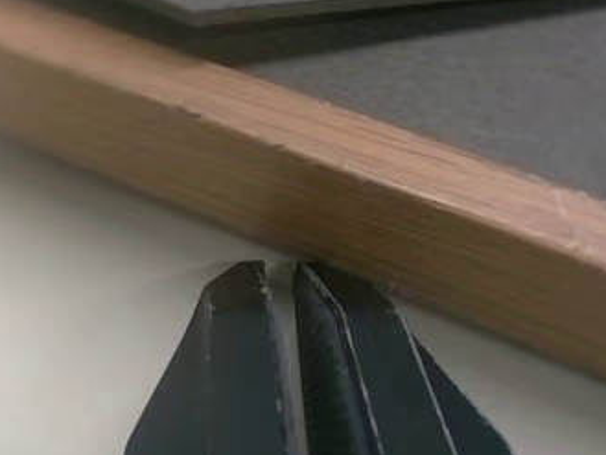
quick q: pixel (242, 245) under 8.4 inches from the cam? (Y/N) Y
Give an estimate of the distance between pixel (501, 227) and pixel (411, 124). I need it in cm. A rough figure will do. 2 centimetres
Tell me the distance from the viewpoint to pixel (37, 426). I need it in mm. 92 millimetres
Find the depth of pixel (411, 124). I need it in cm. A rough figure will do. 10 centimetres
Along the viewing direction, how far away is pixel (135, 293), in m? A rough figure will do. 0.10 metres
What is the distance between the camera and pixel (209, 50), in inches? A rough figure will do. 4 inches
